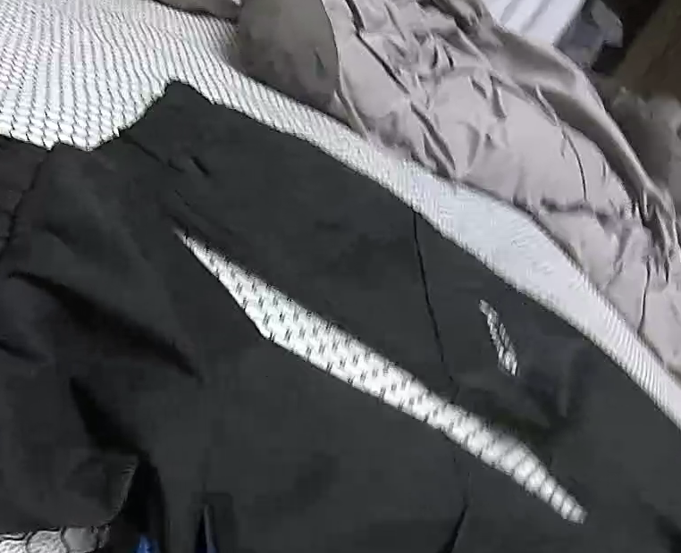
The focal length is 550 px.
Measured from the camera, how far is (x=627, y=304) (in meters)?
0.713

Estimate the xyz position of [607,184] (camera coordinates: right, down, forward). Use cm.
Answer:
(38.7, -14.1, 71.8)

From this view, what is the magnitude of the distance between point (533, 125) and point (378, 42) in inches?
9.21

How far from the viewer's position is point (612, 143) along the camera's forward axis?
73.3 cm

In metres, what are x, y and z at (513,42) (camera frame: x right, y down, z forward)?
(0.289, -0.367, 0.786)

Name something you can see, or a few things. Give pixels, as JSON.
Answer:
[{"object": "black pants", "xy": [287, 359]}]

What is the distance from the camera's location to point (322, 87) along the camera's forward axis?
0.520 meters

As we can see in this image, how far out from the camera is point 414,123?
1.873 feet

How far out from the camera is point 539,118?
67.9 centimetres

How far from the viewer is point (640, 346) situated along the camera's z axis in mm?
644

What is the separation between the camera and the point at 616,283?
723 millimetres

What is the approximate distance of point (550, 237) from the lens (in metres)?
0.695
